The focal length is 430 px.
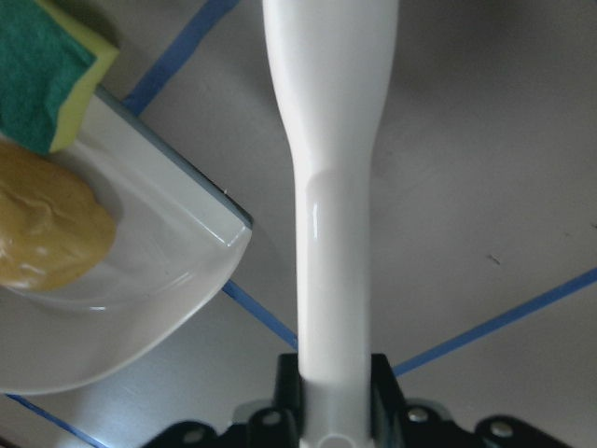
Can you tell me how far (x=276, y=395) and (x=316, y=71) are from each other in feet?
0.31

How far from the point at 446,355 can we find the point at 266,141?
0.607ft

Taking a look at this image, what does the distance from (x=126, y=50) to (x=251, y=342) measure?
0.20 metres

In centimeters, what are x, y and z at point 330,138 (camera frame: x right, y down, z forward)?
(0.7, -2.3, 12.0)

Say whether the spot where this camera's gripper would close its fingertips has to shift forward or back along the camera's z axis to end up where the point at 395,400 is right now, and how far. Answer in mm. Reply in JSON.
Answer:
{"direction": "back", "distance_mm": 36}

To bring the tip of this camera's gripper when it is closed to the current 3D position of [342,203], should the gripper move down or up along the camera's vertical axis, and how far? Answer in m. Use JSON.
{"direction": "up", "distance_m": 0.065}

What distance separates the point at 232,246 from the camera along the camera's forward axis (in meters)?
0.25

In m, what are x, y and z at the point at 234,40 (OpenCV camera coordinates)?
(-0.031, -0.080, 0.192)

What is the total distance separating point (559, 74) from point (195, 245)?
204 millimetres

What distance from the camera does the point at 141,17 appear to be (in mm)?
188

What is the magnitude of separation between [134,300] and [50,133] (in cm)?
12.7

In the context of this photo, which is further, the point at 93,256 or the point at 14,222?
the point at 93,256

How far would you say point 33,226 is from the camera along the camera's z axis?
19.6 cm

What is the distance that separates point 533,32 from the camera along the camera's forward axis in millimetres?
181

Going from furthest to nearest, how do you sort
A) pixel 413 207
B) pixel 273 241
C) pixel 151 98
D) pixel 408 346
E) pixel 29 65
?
pixel 408 346
pixel 273 241
pixel 413 207
pixel 151 98
pixel 29 65

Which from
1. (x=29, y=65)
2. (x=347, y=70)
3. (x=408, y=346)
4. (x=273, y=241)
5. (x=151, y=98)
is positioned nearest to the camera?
(x=347, y=70)

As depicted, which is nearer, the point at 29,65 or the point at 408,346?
the point at 29,65

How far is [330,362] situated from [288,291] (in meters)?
0.14

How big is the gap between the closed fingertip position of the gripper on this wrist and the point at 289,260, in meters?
0.11

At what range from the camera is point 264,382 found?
1.045ft

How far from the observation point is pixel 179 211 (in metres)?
0.24

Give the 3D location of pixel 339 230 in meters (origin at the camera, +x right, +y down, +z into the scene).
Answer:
(0.010, 0.003, 0.123)

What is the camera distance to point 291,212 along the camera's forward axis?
23.9 centimetres

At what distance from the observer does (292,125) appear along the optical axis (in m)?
0.12

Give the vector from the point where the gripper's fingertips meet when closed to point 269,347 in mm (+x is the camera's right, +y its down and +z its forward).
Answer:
(-35, 28, 139)

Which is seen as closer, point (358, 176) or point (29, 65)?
point (358, 176)

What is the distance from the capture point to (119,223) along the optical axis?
25.1 cm
